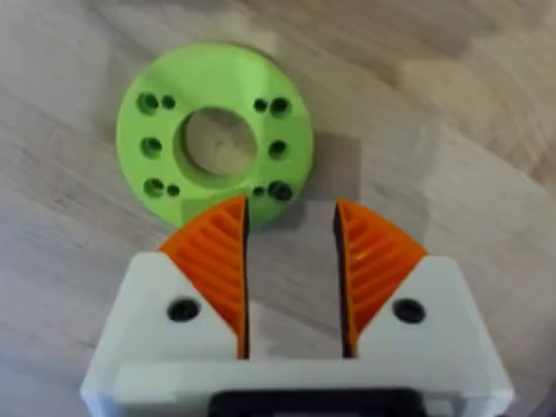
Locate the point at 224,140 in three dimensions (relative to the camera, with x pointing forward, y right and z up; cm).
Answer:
(20.4, -2.6, 3.3)

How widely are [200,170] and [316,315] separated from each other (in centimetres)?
10.9

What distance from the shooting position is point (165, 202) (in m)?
0.197

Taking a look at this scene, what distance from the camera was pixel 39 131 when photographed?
0.201m

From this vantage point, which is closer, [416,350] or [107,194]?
[416,350]

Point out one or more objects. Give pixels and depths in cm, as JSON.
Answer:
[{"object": "lime-green disc", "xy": [213, 131], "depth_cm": 20.2}]

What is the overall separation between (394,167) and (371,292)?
101 mm

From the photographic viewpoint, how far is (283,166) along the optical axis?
19.1 cm

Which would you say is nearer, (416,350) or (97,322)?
(416,350)

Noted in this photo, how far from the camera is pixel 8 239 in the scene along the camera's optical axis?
22.4 cm

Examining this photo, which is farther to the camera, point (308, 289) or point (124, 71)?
point (308, 289)

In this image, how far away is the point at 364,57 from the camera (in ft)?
0.628

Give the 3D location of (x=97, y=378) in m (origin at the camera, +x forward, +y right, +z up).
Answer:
(0.099, -0.041, -0.039)

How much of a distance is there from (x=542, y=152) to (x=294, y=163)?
5.10 inches

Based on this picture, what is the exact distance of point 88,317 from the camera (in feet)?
0.804

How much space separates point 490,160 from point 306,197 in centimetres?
9.6

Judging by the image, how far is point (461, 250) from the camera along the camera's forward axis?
23.5 cm

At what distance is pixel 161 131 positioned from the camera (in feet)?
0.599
